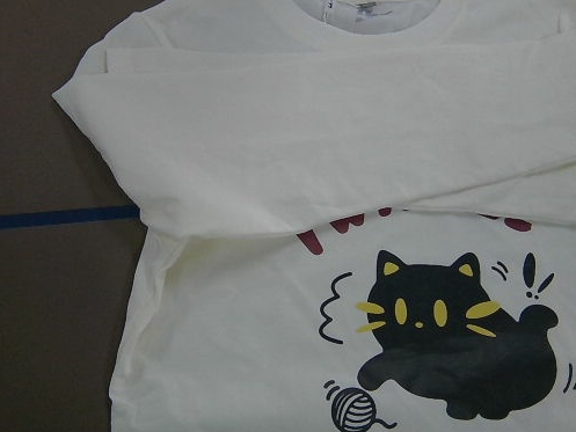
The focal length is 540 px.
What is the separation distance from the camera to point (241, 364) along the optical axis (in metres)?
0.372

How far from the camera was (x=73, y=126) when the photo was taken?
406 mm

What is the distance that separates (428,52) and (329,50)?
0.088m

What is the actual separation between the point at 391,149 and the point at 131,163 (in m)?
0.203

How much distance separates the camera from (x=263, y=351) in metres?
0.378

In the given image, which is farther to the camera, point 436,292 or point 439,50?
point 439,50

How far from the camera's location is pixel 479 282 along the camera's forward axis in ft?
1.381

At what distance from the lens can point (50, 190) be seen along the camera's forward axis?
388 millimetres

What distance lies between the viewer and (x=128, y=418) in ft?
1.151

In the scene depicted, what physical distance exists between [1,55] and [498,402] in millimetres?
457

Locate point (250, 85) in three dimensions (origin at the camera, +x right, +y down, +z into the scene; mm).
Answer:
(-30, -107, 438)

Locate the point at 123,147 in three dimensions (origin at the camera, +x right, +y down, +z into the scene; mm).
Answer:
(-123, -51, 401)

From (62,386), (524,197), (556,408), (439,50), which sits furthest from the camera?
(439,50)

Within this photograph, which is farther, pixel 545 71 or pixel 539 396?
pixel 545 71

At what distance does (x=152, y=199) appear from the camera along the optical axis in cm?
37.2

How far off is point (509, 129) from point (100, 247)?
1.131 ft

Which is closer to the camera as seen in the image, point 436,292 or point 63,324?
point 63,324

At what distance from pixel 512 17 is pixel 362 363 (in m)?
0.346

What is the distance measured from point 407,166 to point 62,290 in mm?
276

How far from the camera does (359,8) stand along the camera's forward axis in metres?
0.478

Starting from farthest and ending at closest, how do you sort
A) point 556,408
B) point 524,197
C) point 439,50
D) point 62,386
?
1. point 439,50
2. point 524,197
3. point 556,408
4. point 62,386

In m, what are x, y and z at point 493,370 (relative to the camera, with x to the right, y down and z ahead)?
(0.151, 0.114, 0.402)

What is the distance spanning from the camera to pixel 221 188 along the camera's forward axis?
0.401 meters
